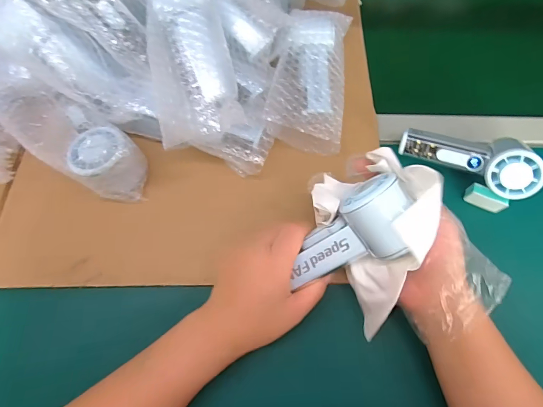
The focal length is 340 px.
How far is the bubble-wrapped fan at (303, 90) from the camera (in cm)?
43.3
